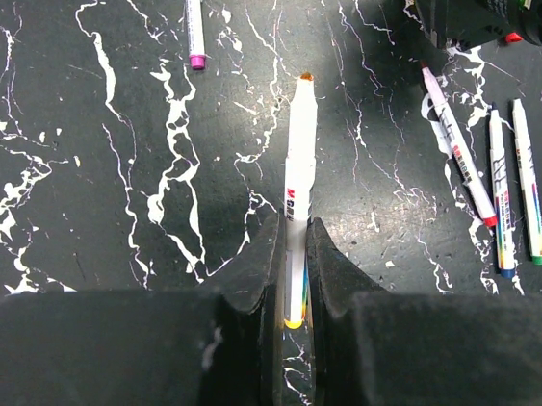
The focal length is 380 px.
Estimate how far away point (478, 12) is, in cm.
18.8
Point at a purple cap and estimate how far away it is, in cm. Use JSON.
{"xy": [197, 60], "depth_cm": 25.8}
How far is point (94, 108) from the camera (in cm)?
26.2
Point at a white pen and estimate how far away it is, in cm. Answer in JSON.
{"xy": [523, 140], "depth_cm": 28.1}
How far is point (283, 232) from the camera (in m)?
0.136
